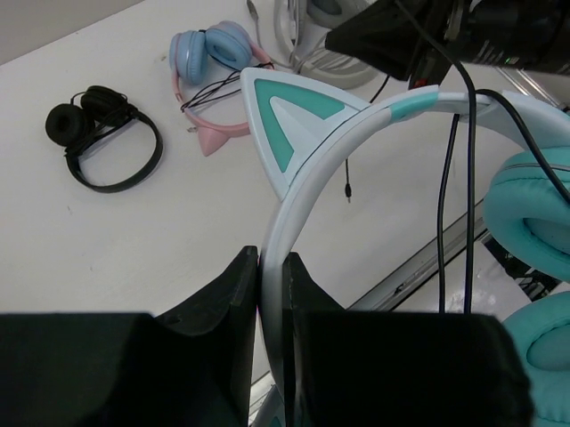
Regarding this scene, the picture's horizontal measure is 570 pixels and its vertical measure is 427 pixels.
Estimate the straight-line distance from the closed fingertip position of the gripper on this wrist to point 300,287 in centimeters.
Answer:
5.2

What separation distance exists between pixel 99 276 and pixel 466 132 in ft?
2.168

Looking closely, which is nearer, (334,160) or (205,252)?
(334,160)

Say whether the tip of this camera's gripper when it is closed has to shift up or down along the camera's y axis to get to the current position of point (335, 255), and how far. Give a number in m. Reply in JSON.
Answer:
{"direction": "down", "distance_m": 0.044}

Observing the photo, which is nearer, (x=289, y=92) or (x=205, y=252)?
(x=289, y=92)

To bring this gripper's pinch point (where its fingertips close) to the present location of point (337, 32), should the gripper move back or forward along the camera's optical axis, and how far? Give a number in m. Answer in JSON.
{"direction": "forward", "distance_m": 0.149}

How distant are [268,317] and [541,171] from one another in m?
0.133

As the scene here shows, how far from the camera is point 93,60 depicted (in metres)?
0.633

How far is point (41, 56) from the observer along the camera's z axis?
24.77 inches

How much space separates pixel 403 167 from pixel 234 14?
446mm

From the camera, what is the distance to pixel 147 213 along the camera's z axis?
0.547m

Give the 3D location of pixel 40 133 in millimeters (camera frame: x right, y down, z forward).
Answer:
(-410, -139, 580)

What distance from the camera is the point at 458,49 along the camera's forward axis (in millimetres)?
244

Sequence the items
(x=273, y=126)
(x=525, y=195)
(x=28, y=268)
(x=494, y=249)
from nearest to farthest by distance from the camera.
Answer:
(x=273, y=126), (x=525, y=195), (x=28, y=268), (x=494, y=249)

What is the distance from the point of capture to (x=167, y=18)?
67.5cm

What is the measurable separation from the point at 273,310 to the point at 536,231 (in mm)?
138

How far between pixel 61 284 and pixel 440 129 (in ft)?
2.206

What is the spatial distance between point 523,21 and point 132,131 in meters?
0.553

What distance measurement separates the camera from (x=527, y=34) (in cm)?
22.9

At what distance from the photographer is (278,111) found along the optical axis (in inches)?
5.13

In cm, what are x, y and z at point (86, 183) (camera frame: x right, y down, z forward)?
(-30.5, -5.1, 53.5)

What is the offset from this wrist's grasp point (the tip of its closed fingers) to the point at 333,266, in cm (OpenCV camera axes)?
(8.1, 6.0, 39.0)

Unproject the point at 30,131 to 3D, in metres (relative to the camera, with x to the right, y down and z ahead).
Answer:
(-0.427, -0.144, 0.580)

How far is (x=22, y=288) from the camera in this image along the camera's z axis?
1.640ft

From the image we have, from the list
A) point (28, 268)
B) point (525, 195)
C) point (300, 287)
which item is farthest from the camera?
point (28, 268)

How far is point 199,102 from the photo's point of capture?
610mm

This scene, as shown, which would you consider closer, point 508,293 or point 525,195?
point 525,195
